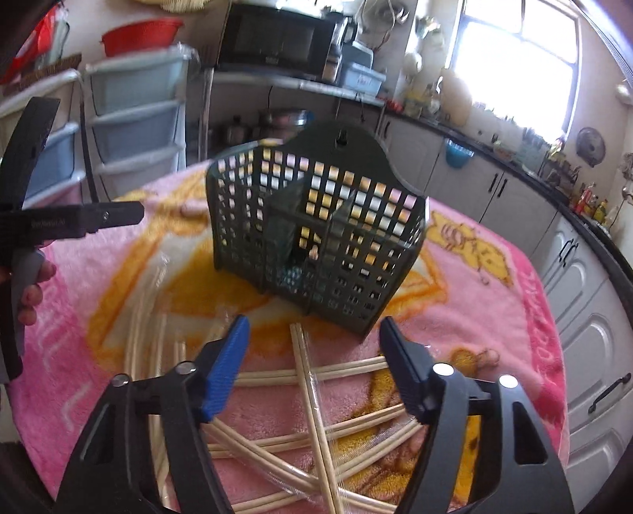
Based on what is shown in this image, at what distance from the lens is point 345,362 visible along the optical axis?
188mm

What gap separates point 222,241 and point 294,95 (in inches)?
53.63

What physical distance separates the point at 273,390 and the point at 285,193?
0.503ft

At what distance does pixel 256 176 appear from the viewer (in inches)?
9.34

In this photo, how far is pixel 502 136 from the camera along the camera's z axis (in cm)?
122.2

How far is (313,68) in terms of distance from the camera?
2.193 ft

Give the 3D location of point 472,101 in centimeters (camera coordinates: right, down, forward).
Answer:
(122.8, -123.0, 128.0)

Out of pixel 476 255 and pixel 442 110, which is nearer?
pixel 476 255

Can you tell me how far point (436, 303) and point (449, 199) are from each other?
128.9 centimetres

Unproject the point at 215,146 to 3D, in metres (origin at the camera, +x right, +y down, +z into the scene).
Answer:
(-0.442, -0.506, 0.934)

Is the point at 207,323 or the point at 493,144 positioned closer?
the point at 207,323

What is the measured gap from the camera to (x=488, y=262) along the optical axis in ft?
1.206

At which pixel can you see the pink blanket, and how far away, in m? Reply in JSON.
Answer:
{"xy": [494, 285], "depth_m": 0.318}

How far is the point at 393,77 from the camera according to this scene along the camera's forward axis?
134.3 centimetres

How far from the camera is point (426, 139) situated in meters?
1.220

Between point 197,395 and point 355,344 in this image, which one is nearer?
point 197,395

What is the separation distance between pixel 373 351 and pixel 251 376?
108 mm

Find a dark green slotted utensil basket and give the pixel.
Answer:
(316,237)

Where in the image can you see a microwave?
(276, 35)

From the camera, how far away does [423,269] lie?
1.008 feet
